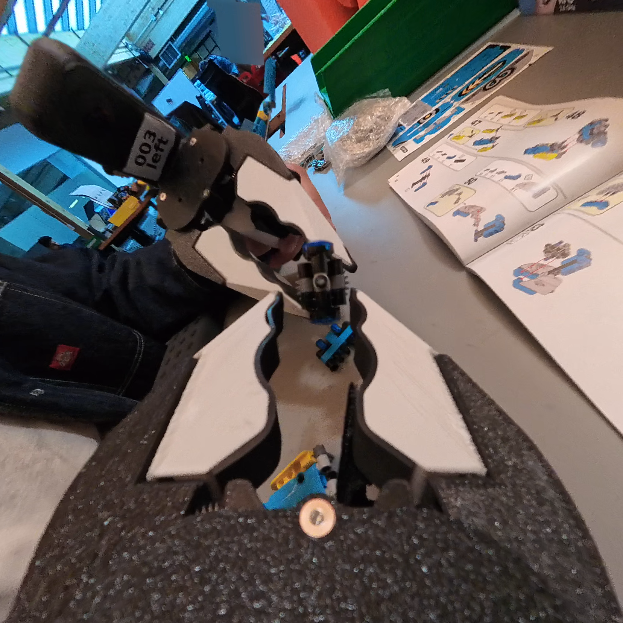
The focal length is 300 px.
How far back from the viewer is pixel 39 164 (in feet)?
17.096

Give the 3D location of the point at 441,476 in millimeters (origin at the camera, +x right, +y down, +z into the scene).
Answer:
(27, 34, 60)

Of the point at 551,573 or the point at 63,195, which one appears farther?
the point at 63,195

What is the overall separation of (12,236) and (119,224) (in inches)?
123.56

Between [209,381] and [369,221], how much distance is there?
0.286m

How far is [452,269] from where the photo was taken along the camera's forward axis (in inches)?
8.71

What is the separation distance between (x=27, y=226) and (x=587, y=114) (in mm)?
6649

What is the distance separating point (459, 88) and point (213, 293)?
0.400 metres

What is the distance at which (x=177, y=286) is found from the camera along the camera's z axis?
1.314ft

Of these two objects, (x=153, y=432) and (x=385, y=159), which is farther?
(x=385, y=159)

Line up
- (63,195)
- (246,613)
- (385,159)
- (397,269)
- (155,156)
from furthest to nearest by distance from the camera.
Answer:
(63,195) > (385,159) > (397,269) > (155,156) > (246,613)

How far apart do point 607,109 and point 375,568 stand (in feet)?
0.929

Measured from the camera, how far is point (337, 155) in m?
0.408

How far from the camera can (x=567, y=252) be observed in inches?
6.30

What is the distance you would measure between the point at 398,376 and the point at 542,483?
3.8 centimetres

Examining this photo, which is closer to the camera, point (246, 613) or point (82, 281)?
point (246, 613)

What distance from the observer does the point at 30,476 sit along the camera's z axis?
0.324 metres

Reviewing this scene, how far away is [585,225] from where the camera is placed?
6.37 inches

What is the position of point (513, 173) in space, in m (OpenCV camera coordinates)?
(0.141, -0.095, 0.210)

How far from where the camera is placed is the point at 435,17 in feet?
1.328

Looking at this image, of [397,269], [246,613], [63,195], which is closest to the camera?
[246,613]

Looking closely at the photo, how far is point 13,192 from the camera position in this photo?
195.99 inches

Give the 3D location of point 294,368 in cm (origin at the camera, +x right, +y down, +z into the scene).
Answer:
(-1.3, 5.1, 26.5)
